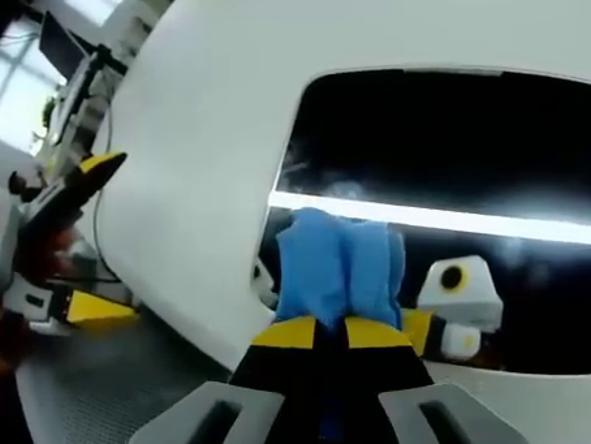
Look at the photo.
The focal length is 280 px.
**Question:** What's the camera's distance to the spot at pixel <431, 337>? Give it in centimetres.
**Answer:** That's 10.9 centimetres.

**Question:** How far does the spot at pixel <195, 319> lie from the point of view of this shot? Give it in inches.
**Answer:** Looks like 7.9 inches.

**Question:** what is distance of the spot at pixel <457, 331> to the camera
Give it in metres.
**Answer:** It's 0.104 metres away.

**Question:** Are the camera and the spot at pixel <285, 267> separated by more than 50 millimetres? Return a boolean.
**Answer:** true

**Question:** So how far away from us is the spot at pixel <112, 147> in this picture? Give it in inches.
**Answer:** Maybe 16.5 inches.

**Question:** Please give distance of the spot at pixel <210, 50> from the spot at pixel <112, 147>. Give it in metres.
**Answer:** Just about 0.276 metres.

